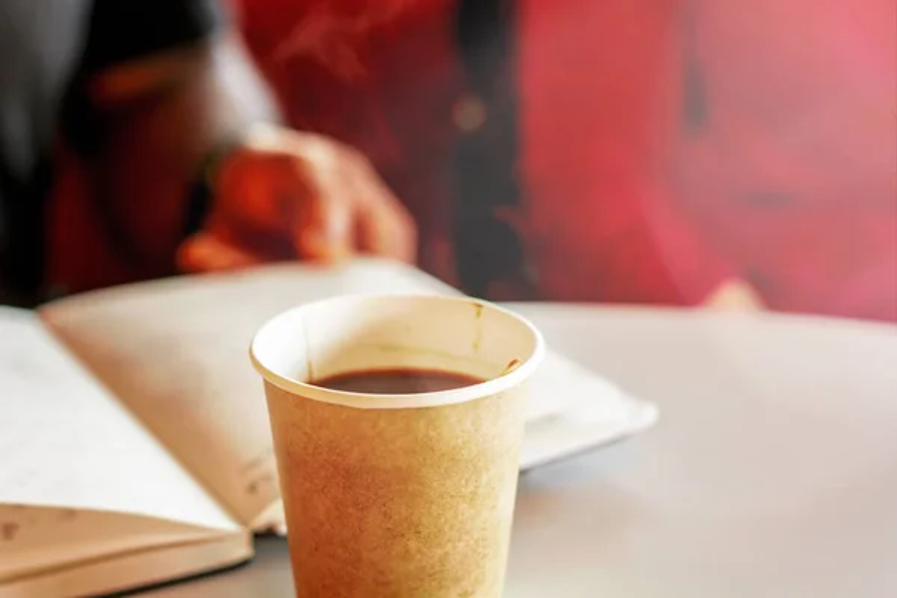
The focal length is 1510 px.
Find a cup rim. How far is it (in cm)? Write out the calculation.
Position in the image: (399, 398)
Endpoints: (253, 362), (543, 356)
Size in pixels = sqrt((543 - 253)**2 + (362 - 356)**2) = 290 px
Actual size ~ 8.0 cm
Distance from the camera = focal length * actual size / size in pixels = 1510 * 8.0 / 290 = 41.7 cm
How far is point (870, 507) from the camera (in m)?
0.511
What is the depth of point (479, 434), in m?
0.422
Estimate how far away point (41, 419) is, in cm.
52.2
